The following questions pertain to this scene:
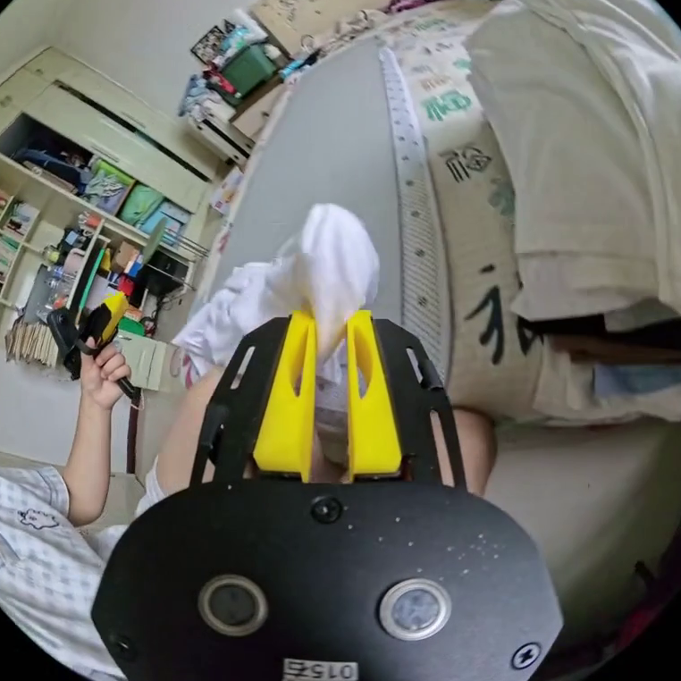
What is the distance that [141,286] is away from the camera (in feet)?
7.362

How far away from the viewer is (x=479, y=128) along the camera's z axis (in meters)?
0.317

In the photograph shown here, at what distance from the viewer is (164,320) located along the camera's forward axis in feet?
7.920

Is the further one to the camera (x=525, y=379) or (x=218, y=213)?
(x=218, y=213)

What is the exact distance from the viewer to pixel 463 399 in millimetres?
284

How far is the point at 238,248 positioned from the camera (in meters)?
0.600

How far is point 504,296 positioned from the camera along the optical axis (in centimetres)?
26.1

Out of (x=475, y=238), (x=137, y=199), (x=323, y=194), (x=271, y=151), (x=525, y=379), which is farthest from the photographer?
(x=137, y=199)

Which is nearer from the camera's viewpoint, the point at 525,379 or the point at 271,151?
the point at 525,379

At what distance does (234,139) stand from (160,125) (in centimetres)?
111.3

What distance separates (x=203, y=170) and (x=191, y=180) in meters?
0.210

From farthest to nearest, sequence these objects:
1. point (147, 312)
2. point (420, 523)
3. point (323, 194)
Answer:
1. point (147, 312)
2. point (323, 194)
3. point (420, 523)

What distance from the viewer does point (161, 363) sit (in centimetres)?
213.3

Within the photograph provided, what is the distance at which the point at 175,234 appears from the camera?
2282 mm

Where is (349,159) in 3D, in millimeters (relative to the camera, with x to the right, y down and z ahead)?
(23, -392, 459)

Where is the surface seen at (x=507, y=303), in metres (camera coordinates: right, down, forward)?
(0.197, -0.040, 0.258)

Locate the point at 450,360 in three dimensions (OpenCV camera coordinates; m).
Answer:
(0.132, 0.026, 0.285)

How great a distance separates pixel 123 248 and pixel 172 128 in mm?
1555

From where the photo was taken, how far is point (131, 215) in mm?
1800

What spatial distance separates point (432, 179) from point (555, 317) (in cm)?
31.0

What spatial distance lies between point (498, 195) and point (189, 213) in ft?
10.232

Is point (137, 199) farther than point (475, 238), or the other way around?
point (137, 199)

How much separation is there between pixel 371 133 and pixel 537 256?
0.501m
